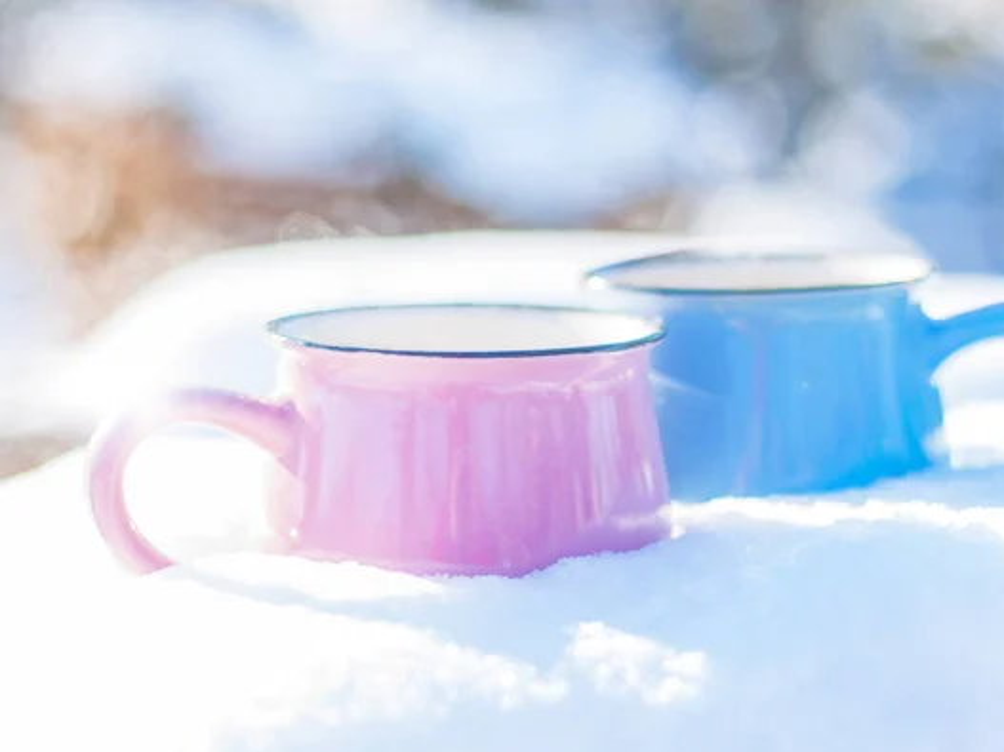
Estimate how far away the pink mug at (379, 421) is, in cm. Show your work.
Endpoints: (94, 439), (660, 439)
True size ≈ 12.2 cm
Size in pixels = 660 - 94 = 566 px
Focal length ≈ 4330 px
Depth = focal length · true size / size in pixels = 4330 · 12.2 / 566 = 93.3 cm
